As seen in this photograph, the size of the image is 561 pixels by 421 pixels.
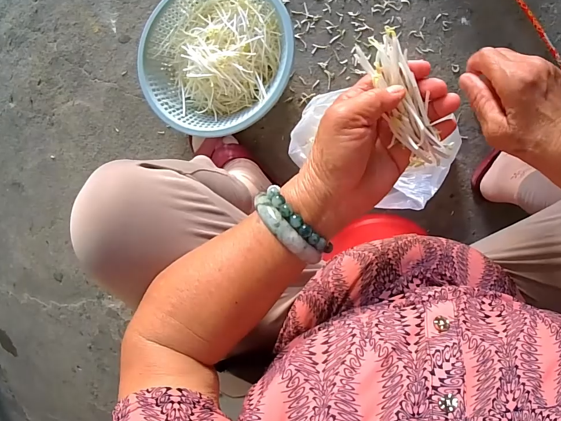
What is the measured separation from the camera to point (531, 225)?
13.83 inches

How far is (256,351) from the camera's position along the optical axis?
37.2 cm

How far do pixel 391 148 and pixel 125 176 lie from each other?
23.0 cm

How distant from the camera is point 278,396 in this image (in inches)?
8.08

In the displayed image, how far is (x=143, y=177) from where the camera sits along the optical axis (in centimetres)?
30.3

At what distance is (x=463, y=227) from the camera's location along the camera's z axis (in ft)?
2.22

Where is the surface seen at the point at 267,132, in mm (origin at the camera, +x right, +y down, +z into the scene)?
(-27, -153, 693)

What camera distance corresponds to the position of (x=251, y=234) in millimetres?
268

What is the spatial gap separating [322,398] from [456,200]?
58.2 cm

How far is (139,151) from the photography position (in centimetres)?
76.6

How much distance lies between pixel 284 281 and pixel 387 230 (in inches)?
17.99

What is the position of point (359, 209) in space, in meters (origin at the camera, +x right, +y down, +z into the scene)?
(0.061, 0.000, 0.271)

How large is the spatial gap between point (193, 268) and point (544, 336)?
27.0cm

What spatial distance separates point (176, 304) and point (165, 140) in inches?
21.86

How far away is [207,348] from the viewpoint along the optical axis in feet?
0.88

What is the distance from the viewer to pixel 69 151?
83.3cm

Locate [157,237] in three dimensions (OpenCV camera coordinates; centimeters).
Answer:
(-10.5, 2.5, 28.9)
